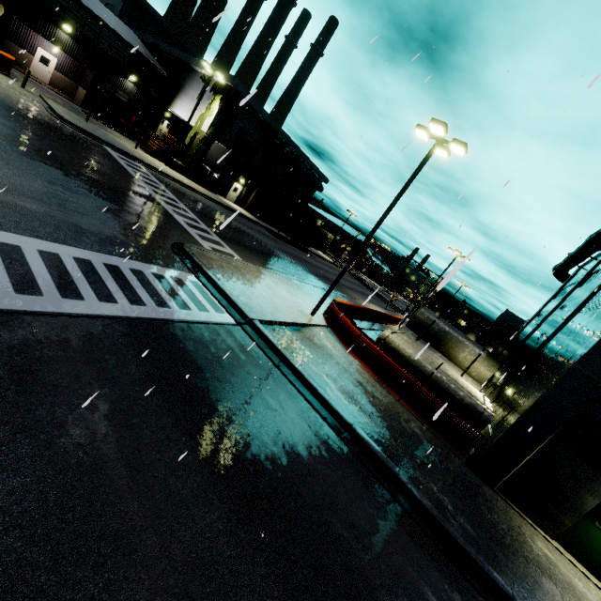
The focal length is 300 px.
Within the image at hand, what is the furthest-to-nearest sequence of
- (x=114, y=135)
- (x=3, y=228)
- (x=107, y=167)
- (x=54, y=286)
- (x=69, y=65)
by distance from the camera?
(x=69, y=65), (x=114, y=135), (x=107, y=167), (x=3, y=228), (x=54, y=286)

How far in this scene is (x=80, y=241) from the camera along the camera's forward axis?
8250 millimetres

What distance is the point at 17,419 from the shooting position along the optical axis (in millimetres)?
3736

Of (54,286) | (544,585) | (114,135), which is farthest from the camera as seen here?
(114,135)

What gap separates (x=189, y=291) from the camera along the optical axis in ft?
31.9

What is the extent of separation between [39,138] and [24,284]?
12813 mm

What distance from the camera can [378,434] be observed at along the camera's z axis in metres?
9.75

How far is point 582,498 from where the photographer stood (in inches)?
380

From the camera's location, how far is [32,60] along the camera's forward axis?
90.5 feet

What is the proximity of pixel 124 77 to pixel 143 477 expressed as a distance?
40504mm

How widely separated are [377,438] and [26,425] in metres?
8.61

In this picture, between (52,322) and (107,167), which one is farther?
(107,167)

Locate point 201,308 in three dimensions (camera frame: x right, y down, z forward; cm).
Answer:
(-305, 25, 924)

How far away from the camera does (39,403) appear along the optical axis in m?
4.05

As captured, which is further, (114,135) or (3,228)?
(114,135)

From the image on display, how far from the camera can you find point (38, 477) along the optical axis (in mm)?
3375

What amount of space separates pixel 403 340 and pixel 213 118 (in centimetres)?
2884

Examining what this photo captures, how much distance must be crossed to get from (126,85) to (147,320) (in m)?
36.7

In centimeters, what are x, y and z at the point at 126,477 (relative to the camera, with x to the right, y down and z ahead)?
(-227, 231, 392)

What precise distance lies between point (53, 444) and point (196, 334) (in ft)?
13.8

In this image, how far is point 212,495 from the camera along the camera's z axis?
4.42 meters

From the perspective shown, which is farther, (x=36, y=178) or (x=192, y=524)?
(x=36, y=178)

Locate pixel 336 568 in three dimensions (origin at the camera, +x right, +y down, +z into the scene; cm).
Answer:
(56, 413, 463)
